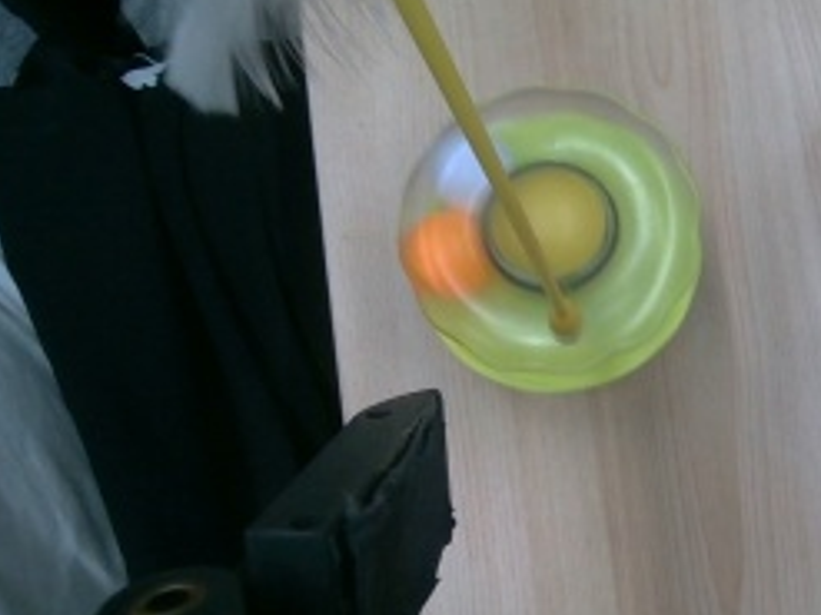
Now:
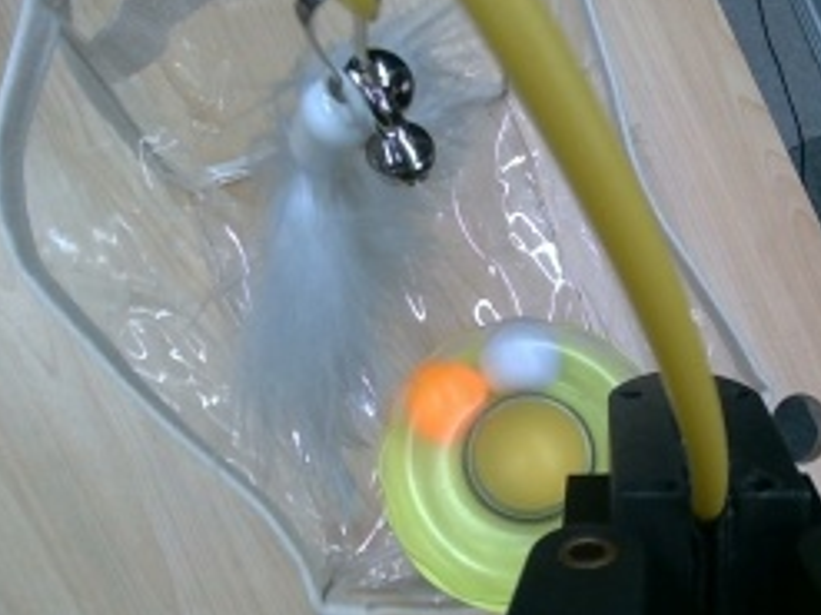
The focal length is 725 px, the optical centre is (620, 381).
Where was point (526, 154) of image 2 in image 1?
out of view
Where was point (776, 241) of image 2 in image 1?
out of view
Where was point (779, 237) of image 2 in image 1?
out of view
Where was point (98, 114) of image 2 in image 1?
out of view
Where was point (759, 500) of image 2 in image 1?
on the gripper
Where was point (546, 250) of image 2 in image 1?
out of view
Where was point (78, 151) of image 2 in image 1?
out of view
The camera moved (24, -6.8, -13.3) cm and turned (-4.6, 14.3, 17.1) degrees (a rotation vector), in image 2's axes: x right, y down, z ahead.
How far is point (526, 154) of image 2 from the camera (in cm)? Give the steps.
In image 1: out of view, so can't triangulate
Depth ≈ 46.9 cm
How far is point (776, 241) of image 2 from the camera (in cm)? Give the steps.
In image 1: out of view, so can't triangulate
Depth ≈ 52.0 cm
